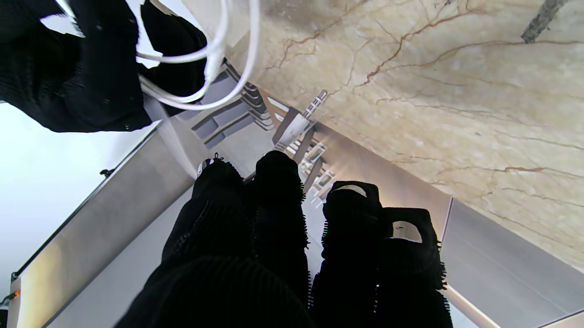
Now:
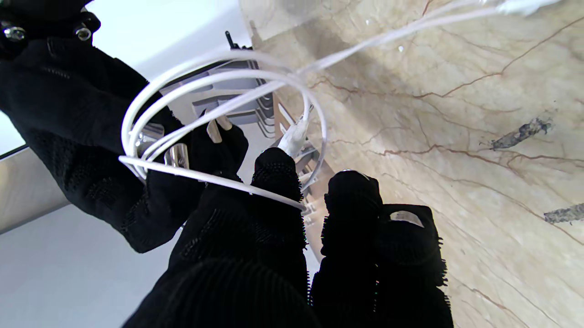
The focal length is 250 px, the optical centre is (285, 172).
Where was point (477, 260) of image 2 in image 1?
[493, 134]
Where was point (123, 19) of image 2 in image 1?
hidden
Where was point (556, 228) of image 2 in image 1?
[539, 44]
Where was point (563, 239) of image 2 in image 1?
[551, 50]
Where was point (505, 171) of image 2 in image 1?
[468, 18]
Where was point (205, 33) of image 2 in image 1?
hidden
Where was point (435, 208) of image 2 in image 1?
[434, 105]
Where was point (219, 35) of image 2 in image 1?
hidden
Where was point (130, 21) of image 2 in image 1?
hidden
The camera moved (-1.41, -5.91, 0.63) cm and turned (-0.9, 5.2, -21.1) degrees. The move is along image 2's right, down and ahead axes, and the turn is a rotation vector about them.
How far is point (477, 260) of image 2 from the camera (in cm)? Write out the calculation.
In image 1: (493, 134)
Lens distortion: small
Without the rotation = (493, 134) rotated by (0.9, -5.2, 21.1) degrees = (458, 201)
Parallax in y = 201 - 260 = -59 px
Pixels from centre = 201 - 172 = 29 px
Depth = (focal length * move down - pixels from centre * move ahead) / parallax = (250 * (-5.91) - 29 * 0.63) / (-59) = (-1477.5 - 18.27) / (-59) = -1495.77 / (-59) = 25.4 cm
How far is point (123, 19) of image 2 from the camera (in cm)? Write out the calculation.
In image 1: hidden, so can't triangulate
Depth ~ 120.5 cm
